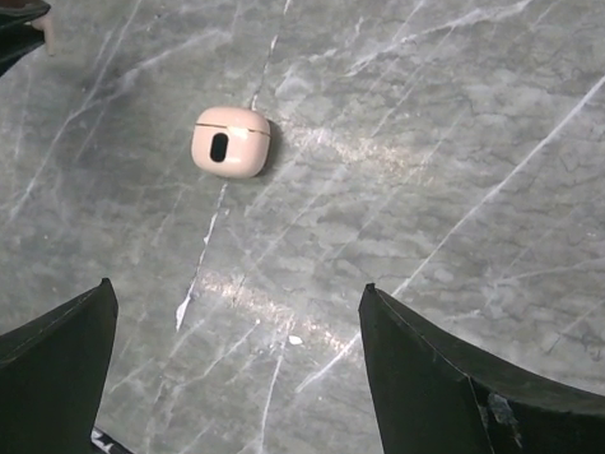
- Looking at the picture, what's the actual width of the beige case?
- I'd say 5.3 centimeters.
